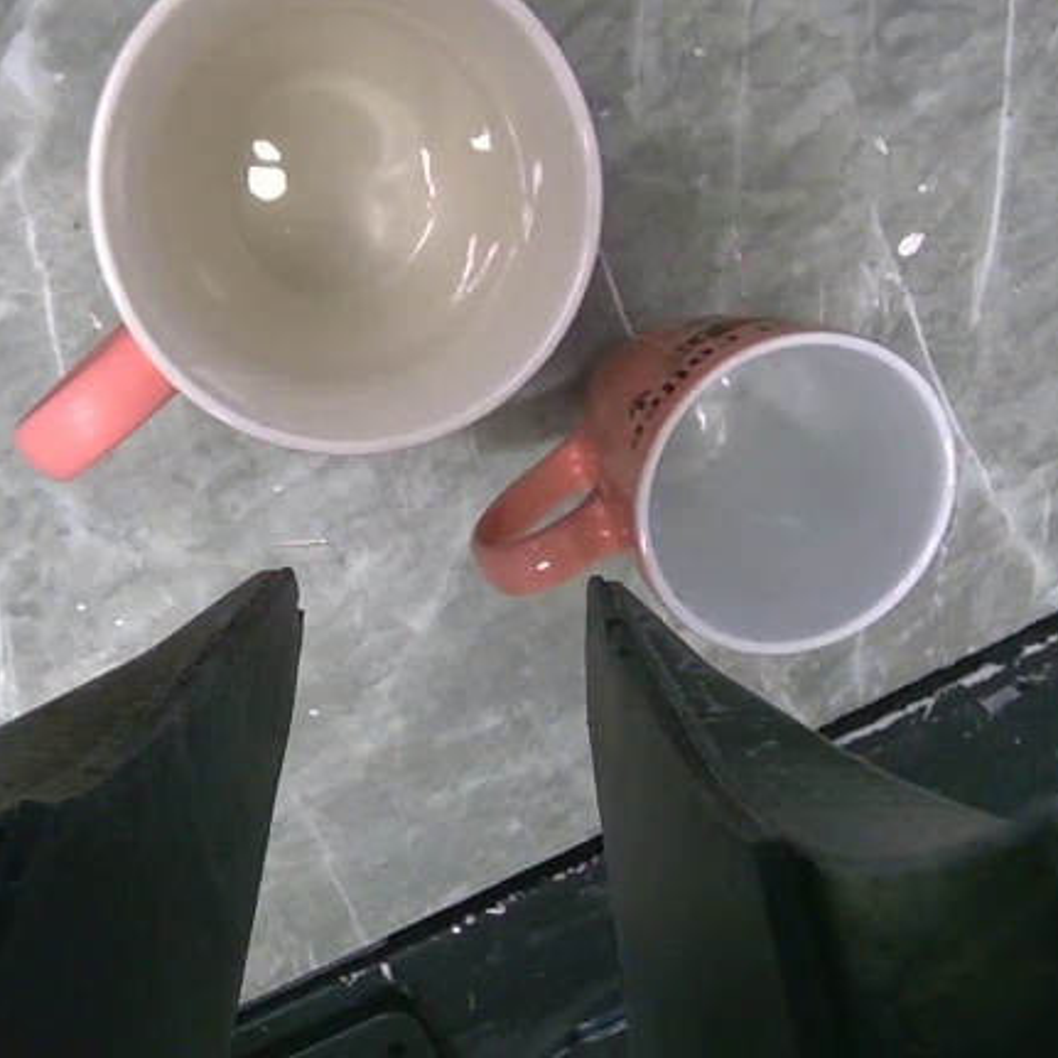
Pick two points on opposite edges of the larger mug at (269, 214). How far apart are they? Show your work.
Physical span ≈ 8.0 cm
Edges: (87, 170), (583, 291)
Span in the image = √((583 − 87)² + (291 − 170)²) = 511 px
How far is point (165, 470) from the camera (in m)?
0.28
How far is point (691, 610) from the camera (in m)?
0.22
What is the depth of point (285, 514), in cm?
28.7
